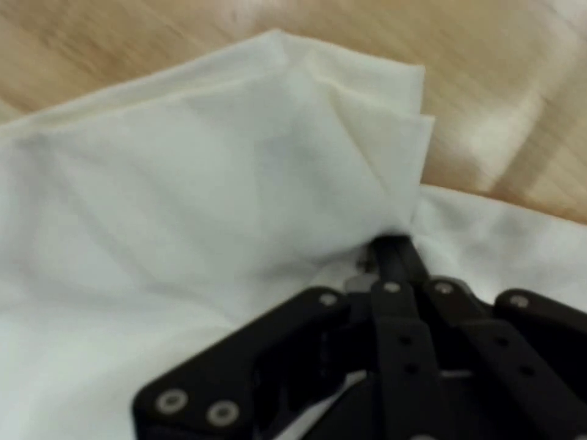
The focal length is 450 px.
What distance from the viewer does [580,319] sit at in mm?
108

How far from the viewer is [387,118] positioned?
15.7cm

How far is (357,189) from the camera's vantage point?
0.16 meters

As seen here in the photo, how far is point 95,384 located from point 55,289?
0.05 meters

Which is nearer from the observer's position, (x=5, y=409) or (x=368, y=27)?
(x=368, y=27)

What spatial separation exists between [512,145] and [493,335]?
9.1cm

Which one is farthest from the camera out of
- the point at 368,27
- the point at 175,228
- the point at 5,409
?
the point at 5,409

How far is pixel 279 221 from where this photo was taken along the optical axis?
171mm

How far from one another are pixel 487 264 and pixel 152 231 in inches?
5.07

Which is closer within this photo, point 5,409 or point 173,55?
point 173,55

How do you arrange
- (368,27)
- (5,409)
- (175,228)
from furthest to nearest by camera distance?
(5,409), (175,228), (368,27)

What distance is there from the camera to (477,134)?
160mm

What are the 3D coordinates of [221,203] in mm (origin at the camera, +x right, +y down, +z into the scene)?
(-27, -6, 169)

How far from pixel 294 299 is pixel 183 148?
2.98 inches

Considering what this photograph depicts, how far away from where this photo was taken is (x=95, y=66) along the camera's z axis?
160 millimetres

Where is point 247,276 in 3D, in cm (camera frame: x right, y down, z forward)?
(-1.8, 2.3, 18.1)

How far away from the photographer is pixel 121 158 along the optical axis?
16.5 centimetres

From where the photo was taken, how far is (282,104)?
0.15 metres

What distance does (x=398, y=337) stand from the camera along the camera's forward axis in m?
0.10

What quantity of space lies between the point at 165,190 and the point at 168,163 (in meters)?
0.01

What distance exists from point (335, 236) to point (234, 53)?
7.4cm

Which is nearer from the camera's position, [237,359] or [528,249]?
[237,359]

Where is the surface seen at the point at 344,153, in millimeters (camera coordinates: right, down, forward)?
(18, -24, 159)
